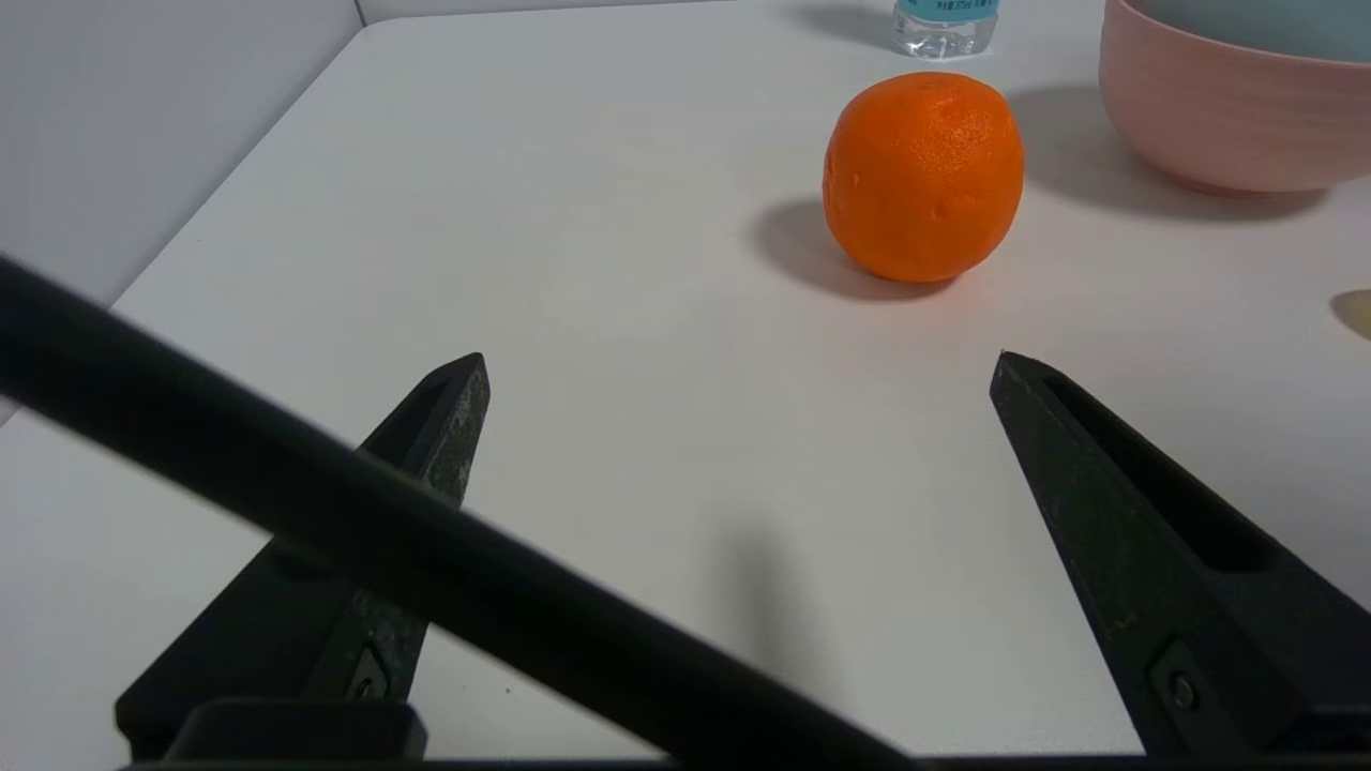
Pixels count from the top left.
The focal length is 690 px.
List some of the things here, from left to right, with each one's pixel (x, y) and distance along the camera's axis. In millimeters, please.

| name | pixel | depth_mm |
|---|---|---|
| orange fruit | [923, 176] | 243 |
| pink bowl | [1213, 116] | 276 |

